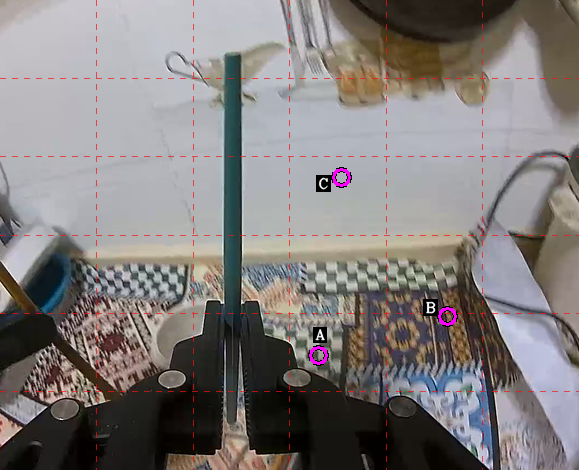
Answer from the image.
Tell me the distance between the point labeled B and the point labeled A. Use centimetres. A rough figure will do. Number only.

18

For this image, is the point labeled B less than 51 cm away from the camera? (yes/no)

yes

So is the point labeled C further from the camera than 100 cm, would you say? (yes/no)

no

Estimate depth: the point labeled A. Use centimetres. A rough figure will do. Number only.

39

